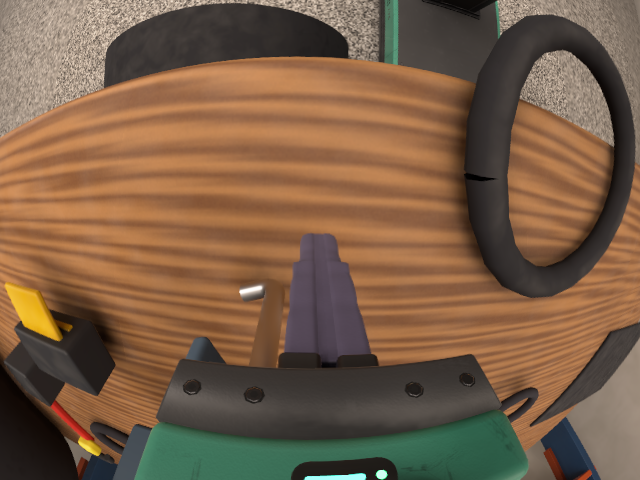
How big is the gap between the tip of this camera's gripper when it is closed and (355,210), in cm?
5.7

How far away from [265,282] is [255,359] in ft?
0.266

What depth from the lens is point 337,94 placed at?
17.1 centimetres

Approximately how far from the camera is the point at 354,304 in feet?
0.327

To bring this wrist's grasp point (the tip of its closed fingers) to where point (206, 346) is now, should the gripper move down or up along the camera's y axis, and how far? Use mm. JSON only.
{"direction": "down", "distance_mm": 58}

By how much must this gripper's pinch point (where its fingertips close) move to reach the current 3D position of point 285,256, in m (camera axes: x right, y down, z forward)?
(-0.028, 0.011, 0.055)

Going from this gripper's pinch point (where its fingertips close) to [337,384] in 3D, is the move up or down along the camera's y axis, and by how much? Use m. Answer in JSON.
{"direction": "down", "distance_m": 0.030}

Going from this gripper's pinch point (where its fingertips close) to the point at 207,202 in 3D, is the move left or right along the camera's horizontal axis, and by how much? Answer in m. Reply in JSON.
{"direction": "left", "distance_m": 0.091}

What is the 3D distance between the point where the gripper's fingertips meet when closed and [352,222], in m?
0.055

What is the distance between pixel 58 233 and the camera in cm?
20.2

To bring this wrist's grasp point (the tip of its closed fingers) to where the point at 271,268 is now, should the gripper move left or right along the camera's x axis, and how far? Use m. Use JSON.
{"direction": "left", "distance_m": 0.041}

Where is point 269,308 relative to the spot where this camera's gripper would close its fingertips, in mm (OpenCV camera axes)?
(-33, 43, 4)

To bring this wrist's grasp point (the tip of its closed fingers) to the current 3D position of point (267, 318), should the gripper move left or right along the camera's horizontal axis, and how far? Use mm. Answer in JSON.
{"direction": "left", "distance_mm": 33}

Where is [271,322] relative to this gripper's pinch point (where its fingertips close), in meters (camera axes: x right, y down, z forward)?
(-0.030, 0.049, -0.009)

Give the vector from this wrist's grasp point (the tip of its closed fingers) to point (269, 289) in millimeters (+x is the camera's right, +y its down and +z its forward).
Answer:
(-37, 34, 25)

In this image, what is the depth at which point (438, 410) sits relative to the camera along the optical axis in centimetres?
4.6

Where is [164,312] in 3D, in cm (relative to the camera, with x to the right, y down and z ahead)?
(-17.0, 7.9, 24.7)

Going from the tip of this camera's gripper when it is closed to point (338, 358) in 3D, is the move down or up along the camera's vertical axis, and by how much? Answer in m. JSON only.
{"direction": "down", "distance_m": 0.032}
